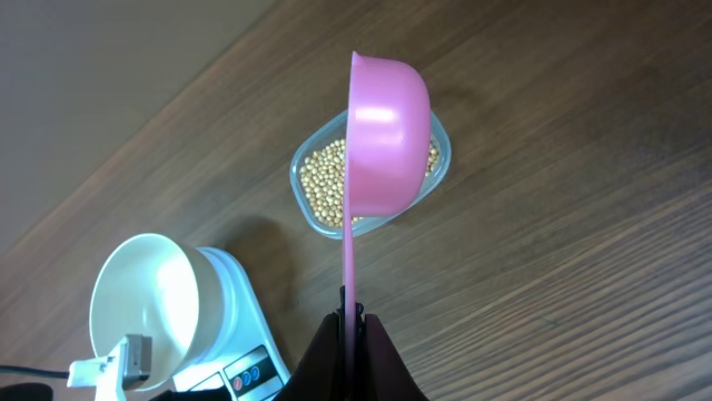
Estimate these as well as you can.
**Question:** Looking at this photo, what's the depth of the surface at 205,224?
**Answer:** Around 517 mm.

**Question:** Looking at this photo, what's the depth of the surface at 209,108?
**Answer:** Around 557 mm.

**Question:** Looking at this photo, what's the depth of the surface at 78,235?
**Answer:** Around 627 mm.

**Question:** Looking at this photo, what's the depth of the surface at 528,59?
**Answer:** Around 384 mm.

